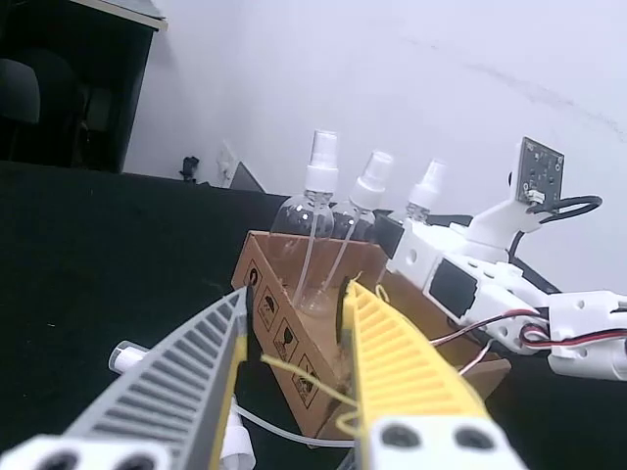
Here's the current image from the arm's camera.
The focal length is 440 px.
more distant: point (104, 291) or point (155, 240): Point (155, 240).
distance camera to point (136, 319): 29.7 centimeters.
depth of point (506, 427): 35.1 centimeters.
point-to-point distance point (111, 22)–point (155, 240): 117.2 centimeters.
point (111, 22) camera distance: 128.8 centimeters.
